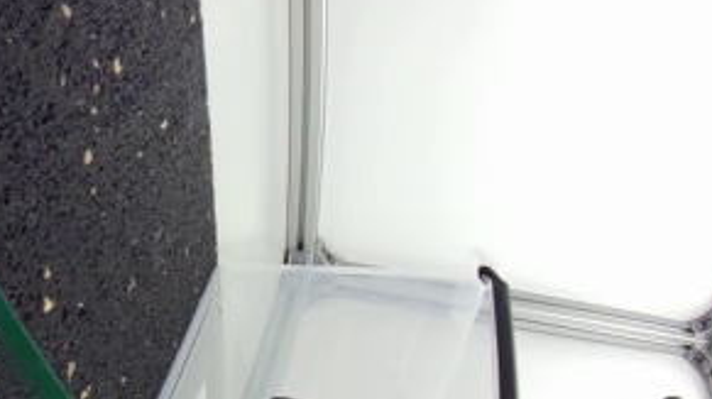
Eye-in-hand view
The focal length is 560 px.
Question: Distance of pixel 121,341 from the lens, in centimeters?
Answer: It's about 20.5 centimeters away.

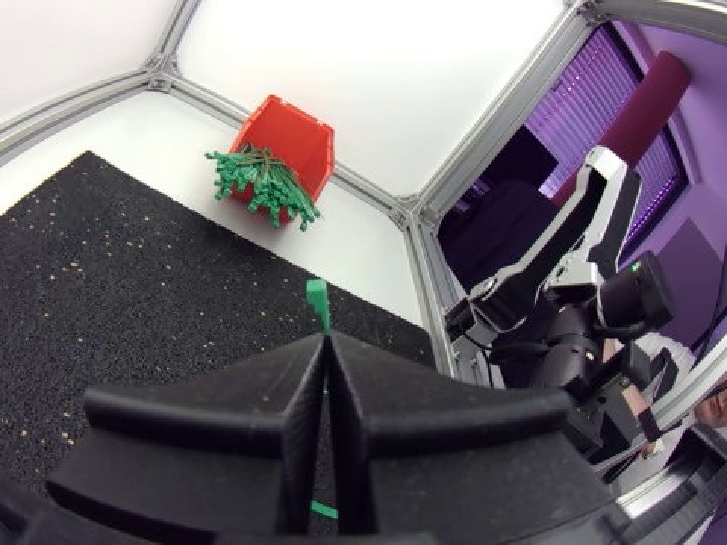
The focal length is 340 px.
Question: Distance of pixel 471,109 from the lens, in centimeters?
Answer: It's about 70.5 centimeters away.

